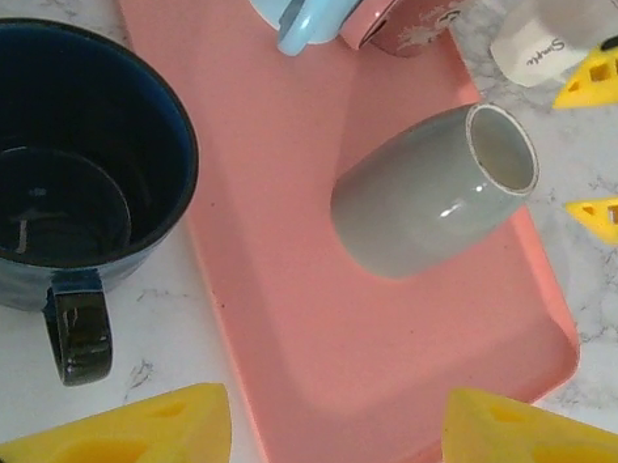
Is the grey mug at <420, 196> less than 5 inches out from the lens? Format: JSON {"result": false}
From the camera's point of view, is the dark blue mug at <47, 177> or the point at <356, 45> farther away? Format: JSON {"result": "point at <356, 45>"}
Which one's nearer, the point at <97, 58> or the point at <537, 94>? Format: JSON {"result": "point at <97, 58>"}
